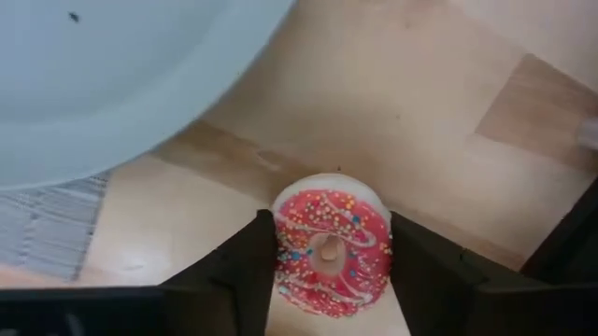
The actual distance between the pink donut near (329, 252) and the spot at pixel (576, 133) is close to 4.3 inches.
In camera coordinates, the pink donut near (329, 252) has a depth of 3.9 inches.
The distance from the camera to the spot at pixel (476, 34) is 4.0 inches.
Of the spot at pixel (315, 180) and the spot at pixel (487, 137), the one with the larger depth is the spot at pixel (487, 137).
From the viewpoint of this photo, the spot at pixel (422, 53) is 4.1 inches away.
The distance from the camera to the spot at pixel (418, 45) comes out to 4.0 inches.
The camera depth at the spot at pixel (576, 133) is 4.6 inches.
